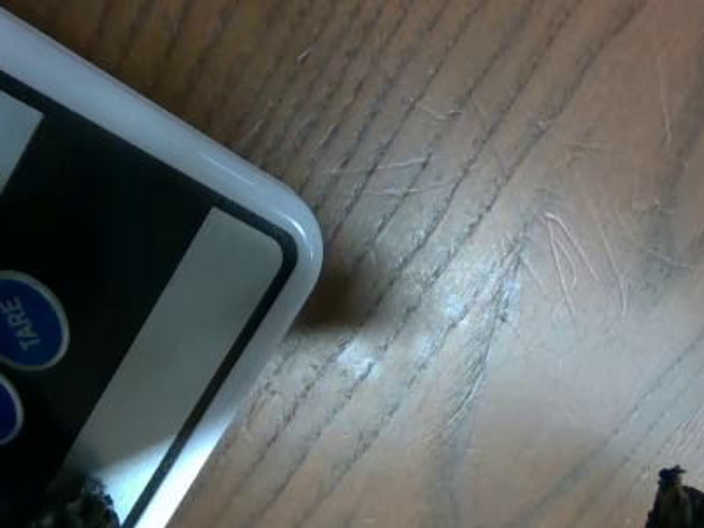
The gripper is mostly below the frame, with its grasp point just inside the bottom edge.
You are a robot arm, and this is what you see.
From the lens, the scale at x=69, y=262 is about 7.7 cm away.
To line up on the scale, the camera view shows the gripper should go up.
The scale lies to the gripper's left.
